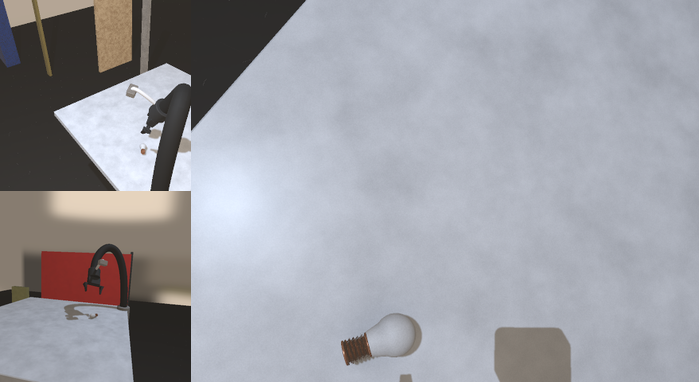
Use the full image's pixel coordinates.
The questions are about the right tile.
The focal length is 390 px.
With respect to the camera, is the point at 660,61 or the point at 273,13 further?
the point at 273,13

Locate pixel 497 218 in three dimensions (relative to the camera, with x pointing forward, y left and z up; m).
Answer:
(0.314, -0.042, -0.023)

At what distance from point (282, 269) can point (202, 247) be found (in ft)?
0.177

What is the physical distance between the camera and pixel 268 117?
0.291 meters

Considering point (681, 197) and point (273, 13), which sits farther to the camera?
point (273, 13)

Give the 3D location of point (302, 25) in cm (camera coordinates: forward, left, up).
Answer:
(31.1, 11.4, 13.2)

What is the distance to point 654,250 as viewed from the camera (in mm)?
338

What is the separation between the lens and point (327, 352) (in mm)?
269

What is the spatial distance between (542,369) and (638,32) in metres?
0.324

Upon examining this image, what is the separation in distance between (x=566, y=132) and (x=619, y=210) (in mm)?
82

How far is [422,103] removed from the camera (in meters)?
0.319

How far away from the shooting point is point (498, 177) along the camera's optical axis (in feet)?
1.053

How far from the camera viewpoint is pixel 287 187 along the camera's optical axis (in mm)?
285

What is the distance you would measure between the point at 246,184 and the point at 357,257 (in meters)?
0.095

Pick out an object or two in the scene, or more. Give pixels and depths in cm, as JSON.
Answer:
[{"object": "bulb", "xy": [382, 339], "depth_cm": 25.5}]

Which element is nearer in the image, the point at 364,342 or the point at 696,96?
the point at 364,342

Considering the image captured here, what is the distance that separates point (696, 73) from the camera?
15.22 inches

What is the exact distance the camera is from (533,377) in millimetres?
296
